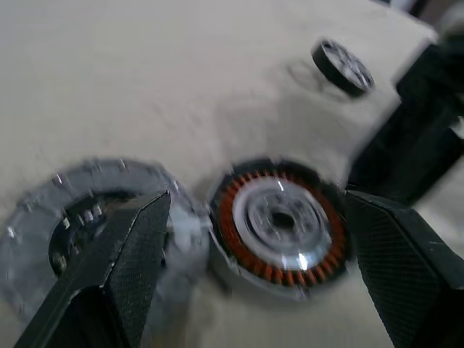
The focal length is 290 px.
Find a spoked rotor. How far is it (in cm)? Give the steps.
Pixel: (342, 66)
Edges: (315, 47), (370, 90)
Size in pixels = √((370 − 315)² + (90 − 47)²) = 70 px
Actual size ≈ 5.9 cm
Distance = focal length × actual size ÷ size in pixels = 290 × 5.9 ÷ 70 = 24.4 cm
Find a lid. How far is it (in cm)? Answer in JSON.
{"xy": [72, 225], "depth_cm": 9.3}
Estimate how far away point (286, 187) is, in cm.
13.8
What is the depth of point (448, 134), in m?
0.12
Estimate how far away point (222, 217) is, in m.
0.12
